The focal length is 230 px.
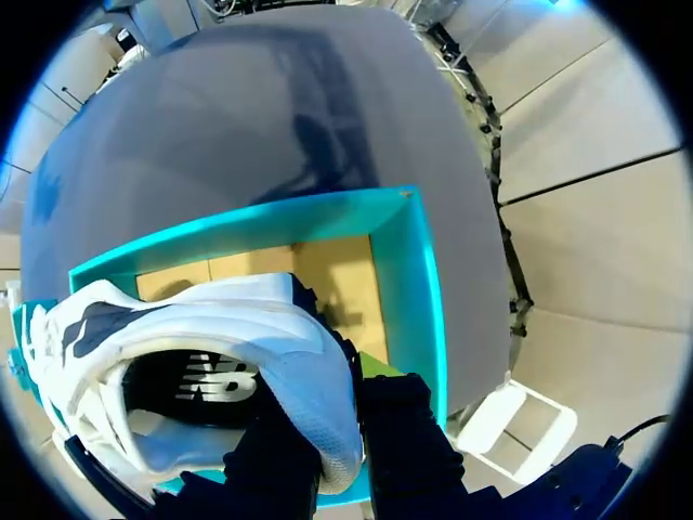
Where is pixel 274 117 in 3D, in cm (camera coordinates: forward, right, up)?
(28.0, -10.5, 22.1)

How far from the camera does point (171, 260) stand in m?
0.206

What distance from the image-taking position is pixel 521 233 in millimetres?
972

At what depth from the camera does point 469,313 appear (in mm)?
314

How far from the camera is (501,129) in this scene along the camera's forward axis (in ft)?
3.642

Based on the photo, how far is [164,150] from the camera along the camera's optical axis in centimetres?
25.4

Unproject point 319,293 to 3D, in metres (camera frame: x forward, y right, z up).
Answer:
(0.280, -0.031, -0.034)

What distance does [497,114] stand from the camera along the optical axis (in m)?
1.131

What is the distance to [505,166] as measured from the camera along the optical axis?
3.432 ft

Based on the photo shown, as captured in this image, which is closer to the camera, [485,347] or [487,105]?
[485,347]

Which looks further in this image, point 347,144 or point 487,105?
point 487,105

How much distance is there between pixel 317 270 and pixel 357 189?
12.0 cm

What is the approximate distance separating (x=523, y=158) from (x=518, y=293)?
85.7 cm

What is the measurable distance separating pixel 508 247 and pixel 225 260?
1463 mm

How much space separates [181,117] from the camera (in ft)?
0.845

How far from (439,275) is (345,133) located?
24.5cm

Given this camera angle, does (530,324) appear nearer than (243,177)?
No

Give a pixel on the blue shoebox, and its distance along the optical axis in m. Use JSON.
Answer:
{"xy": [417, 270], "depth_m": 0.169}

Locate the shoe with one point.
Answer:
[239,325]
